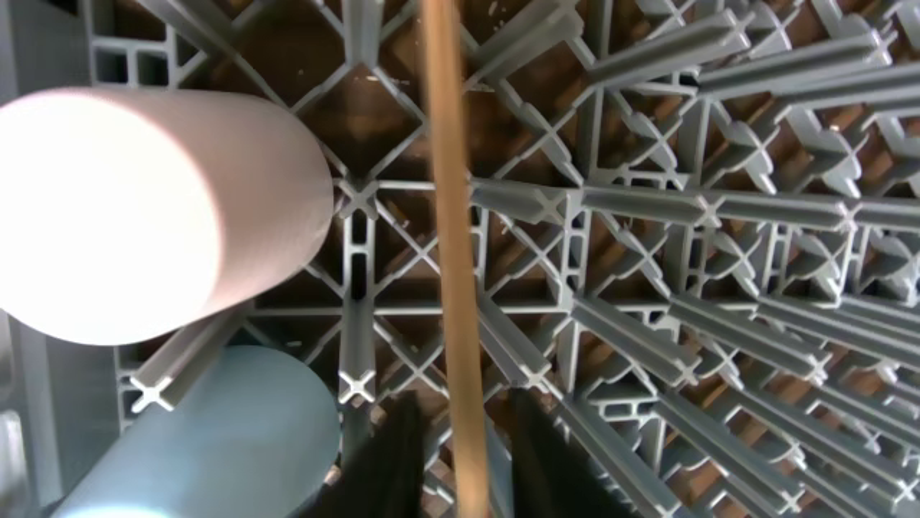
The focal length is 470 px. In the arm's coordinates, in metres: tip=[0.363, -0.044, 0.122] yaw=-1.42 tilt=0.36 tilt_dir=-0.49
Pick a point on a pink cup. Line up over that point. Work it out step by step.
Pink cup: pixel (130, 216)
Spot straight below the gripper: (399, 298)
Error right in the image ~ -0.066 m
Error up in the image ~ 0.042 m
Image right, in the arm's axes = (cos(yaw), sin(yaw)) = (cos(-1.42), sin(-1.42)) = (0.150, -0.989)
Image up, in the arm's axes = (-sin(yaw), cos(yaw)) = (0.989, 0.150)
Move = error right * image right + error up * image up = -0.066 * (0.150, -0.989) + 0.042 * (0.989, 0.150) = (0.032, 0.072) m
New position = tip + move = (0.363, -0.044) + (0.032, 0.072) = (0.395, 0.028) m
Length of the move = sqrt(0.032**2 + 0.072**2) = 0.079 m
Lined up already (within 0.02 m)? 0.079 >= 0.02, so no
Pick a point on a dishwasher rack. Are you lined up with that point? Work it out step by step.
Dishwasher rack: pixel (749, 288)
Spot straight below the gripper: (399, 298)
Error right in the image ~ 0.181 m
Error up in the image ~ -0.001 m
Image right, in the arm's axes = (cos(yaw), sin(yaw)) = (cos(-1.42), sin(-1.42)) = (0.150, -0.989)
Image up, in the arm's axes = (-sin(yaw), cos(yaw)) = (0.989, 0.150)
Move = error right * image right + error up * image up = 0.181 * (0.150, -0.989) + (-0.001) * (0.989, 0.150) = (0.026, -0.179) m
New position = tip + move = (0.363, -0.044) + (0.026, -0.179) = (0.389, -0.223) m
Length of the move = sqrt(0.026**2 + (-0.179)**2) = 0.181 m
Lined up (within 0.02 m)? 0.181 >= 0.02, so no
